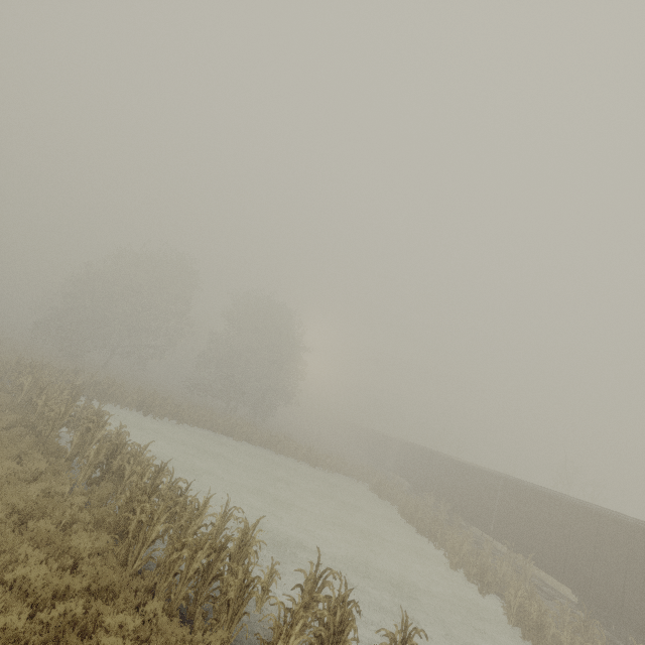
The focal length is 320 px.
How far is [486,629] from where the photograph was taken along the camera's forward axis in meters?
12.5

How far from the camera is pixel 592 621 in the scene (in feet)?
39.4

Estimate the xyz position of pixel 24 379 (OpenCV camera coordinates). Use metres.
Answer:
(-15.89, 3.04, 17.20)

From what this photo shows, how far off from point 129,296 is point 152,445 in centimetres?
2332

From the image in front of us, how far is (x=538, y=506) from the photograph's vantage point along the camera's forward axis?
1770 centimetres

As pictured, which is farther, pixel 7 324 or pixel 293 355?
pixel 7 324

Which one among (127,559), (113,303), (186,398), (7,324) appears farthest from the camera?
(7,324)

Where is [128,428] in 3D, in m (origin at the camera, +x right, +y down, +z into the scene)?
(-12.89, 7.06, 21.42)

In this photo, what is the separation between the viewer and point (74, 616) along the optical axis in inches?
223

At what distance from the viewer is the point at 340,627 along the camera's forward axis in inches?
247

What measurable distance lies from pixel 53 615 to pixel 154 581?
92.2 inches

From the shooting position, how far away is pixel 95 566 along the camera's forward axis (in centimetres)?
718

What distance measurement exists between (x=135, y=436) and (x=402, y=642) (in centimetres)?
1904

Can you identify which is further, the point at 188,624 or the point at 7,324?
the point at 7,324

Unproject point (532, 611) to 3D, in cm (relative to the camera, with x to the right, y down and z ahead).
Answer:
(813, 1117, 1248)

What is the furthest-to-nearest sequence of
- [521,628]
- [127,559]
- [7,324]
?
[7,324]
[521,628]
[127,559]

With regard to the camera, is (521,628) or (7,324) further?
(7,324)

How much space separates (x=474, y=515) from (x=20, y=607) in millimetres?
24247
